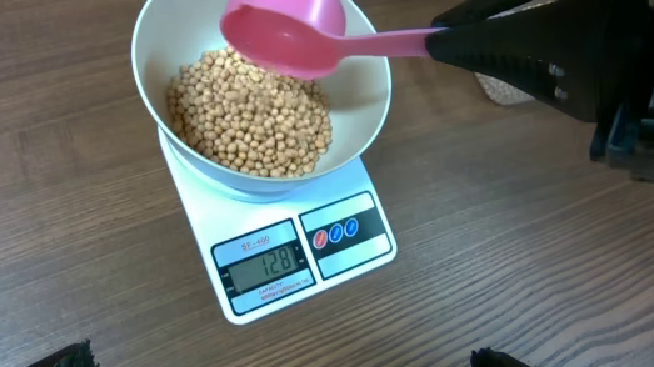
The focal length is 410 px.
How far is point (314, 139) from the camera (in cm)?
31.3
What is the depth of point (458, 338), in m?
0.346
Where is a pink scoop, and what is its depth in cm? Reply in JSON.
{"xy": [285, 33], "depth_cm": 23.4}
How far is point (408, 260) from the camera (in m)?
0.355
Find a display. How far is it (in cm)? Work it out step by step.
Location: (274, 262)
Opposite edges: (233, 281), (294, 254)
Apparent size = sqrt((294 - 233)^2 + (281 - 254)^2) = 67 px
Physical size ≈ 5.1 cm
Depth = focal length * physical size / apparent size = 410 * 5.1 / 67 = 31.2 cm
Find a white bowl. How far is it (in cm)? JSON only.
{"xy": [176, 29], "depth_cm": 28.1}
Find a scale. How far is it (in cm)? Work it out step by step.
Location: (290, 242)
Opposite edges: (193, 230), (362, 162)
Apparent size = sqrt((362 - 193)^2 + (230 - 162)^2) = 182 px
Physical size ≈ 15.1 cm
Depth = focal length * physical size / apparent size = 410 * 15.1 / 182 = 34.0 cm
